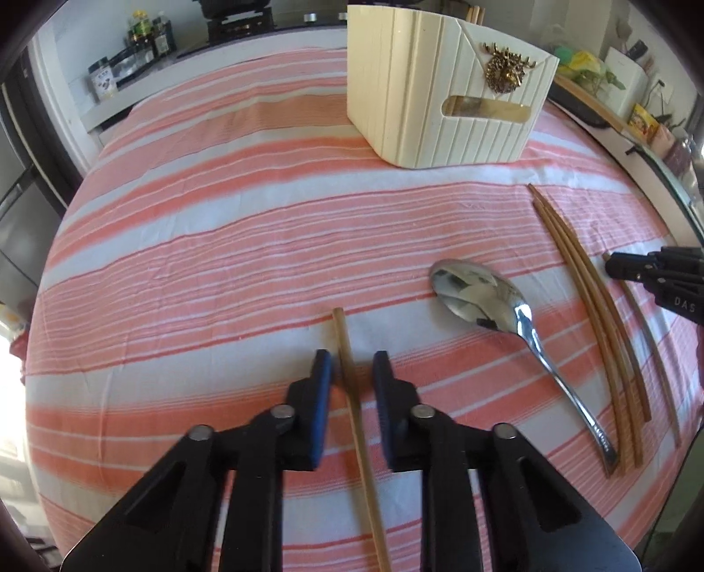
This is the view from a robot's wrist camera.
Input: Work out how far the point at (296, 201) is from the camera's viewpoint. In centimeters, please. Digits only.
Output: 17.1
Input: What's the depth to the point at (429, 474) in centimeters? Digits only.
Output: 5.3
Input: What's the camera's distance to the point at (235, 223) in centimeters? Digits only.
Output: 16.2
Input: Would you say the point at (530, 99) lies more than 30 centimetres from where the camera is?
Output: No.
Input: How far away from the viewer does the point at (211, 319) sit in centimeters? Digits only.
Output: 13.2
